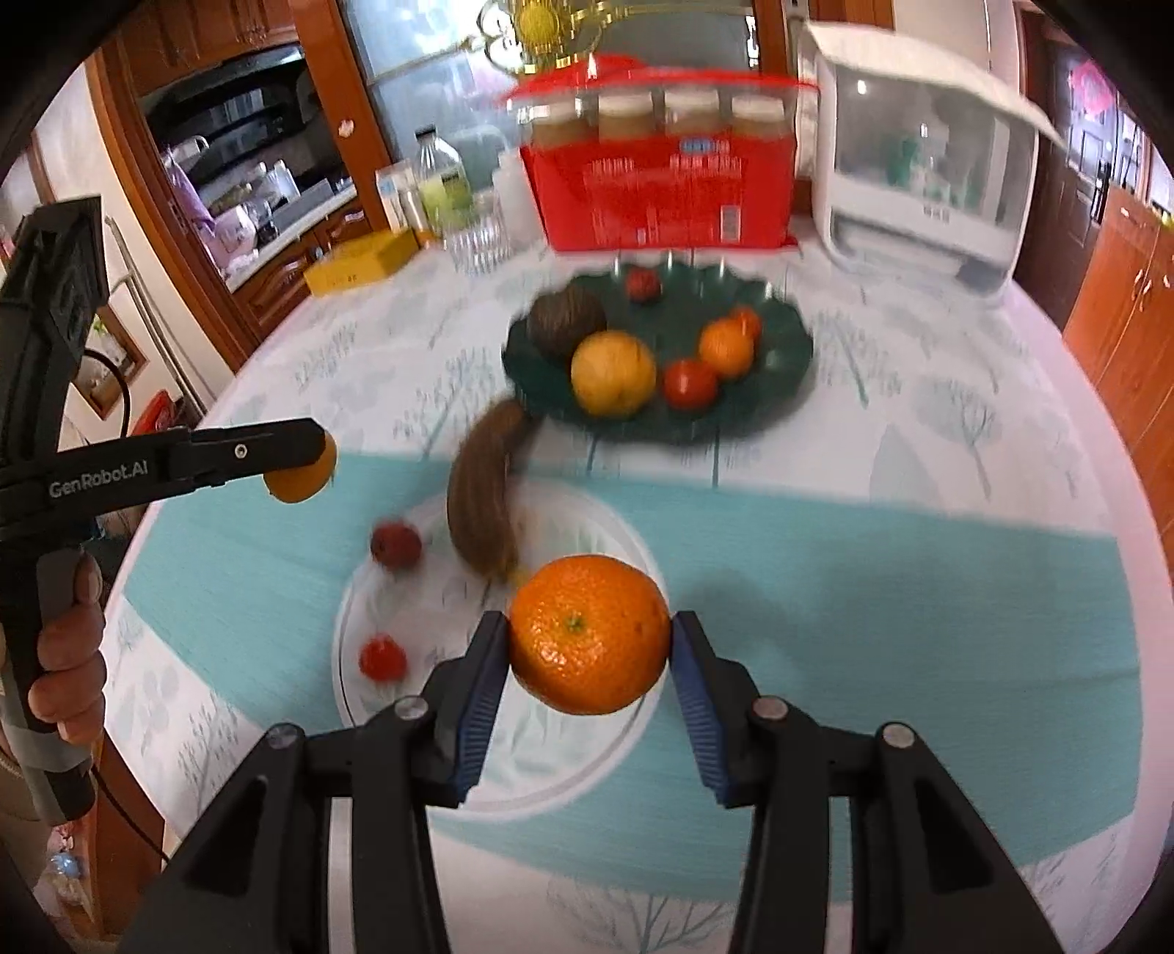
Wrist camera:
Query: Range to the orange at pixel (x=587, y=643)?
Result: Around 10.6 cm.
Query: check: width of the yellow fruit at pixel (x=613, y=372) < 7 cm? Answer yes or no.
Result: Yes.
Query: Could a parallel gripper set to 2.2 cm close around the orange at pixel (x=587, y=643)? Answer yes or no.
Result: No.
Query: which of the yellow box at pixel (x=358, y=262) and the brown banana at pixel (x=483, y=505) does the camera see from farther away
Result: My answer is the yellow box.
Query: Can you tell me which is farther away, the red box at pixel (x=659, y=189) or the dark green dish at pixel (x=770, y=353)?
Result: The red box lies farther out.
